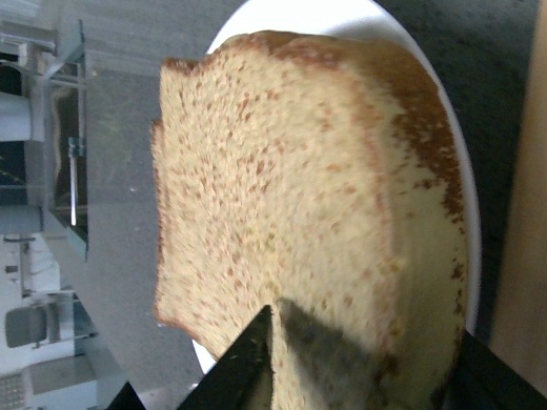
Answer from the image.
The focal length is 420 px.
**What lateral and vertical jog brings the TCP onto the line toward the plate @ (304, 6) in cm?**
left by 0.9 cm, up by 6.3 cm

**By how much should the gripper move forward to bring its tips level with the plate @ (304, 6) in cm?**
6.7 cm

